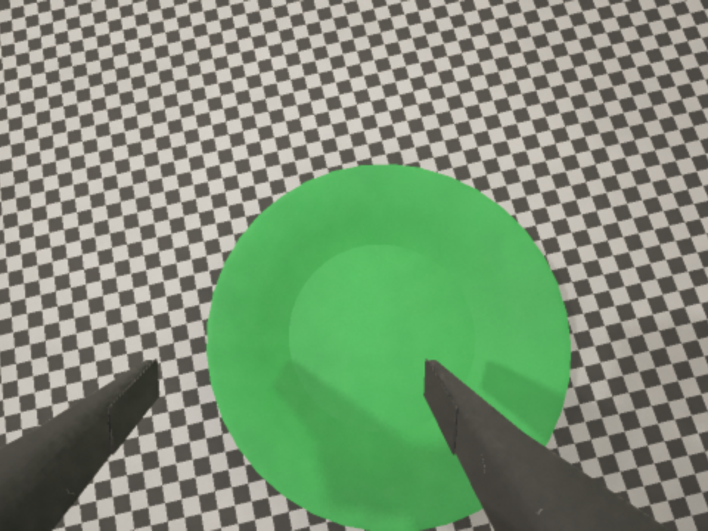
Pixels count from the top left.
Q1. The plate near column 365, row 332 or the spot at pixel column 499, row 42, farther from camera?
A1. the spot at pixel column 499, row 42

Q2. quick q: the spot at pixel column 207, row 412 farther from cam than the spot at pixel column 52, row 64?
A2. no

Q3. From where this photo was taken, how far away is the spot at pixel column 491, row 233?
A3. 20.4 centimeters

Q4. Report the depth value at the spot at pixel column 87, row 235.
A4. 21.4 centimeters

Q5. How far off is the spot at pixel column 19, row 154 from whoever took this picture?
A5. 22.1 centimeters

Q6. Length of the straight line joining the plate near column 365, row 332 and the spot at pixel column 491, row 233?
A6. 7.6 centimeters

Q7. What's the camera depth reading for the spot at pixel column 59, row 398?
A7. 19.8 centimeters

